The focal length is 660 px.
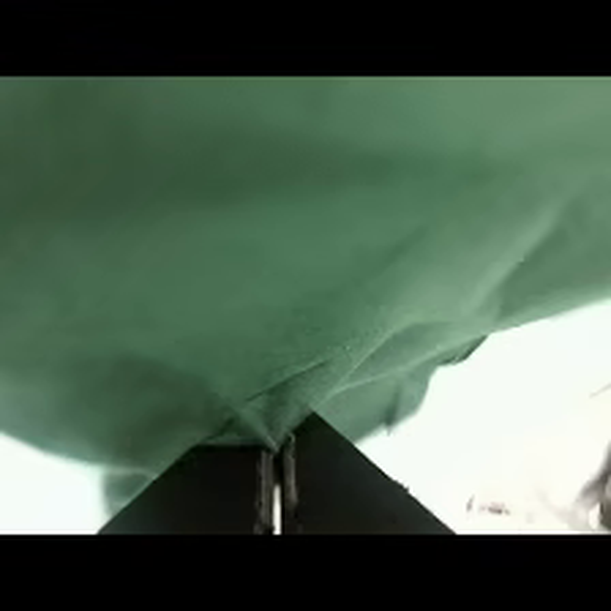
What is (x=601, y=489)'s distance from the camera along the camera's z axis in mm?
620

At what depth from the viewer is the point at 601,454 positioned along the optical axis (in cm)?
58.0
